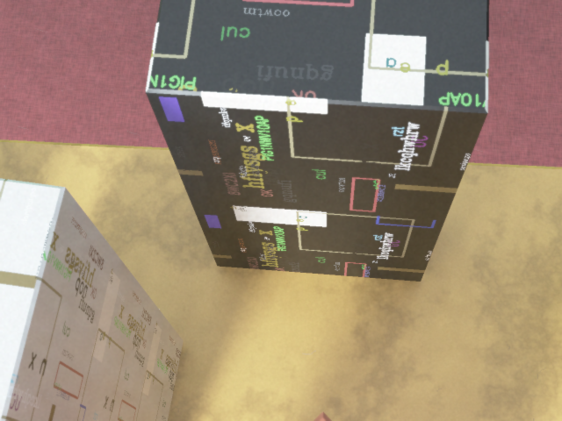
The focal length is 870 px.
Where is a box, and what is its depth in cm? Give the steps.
Location: (321, 125)
Opposite edges: (165, 140), (476, 140)
Span in the image = 476 - 165 = 311 px
Real span ≈ 9.0 cm
Depth = focal length * real span / span in the image = 870 * 9.0 / 311 = 25.2 cm
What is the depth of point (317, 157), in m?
0.259
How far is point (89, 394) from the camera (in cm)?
24.4
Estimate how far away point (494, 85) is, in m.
1.371
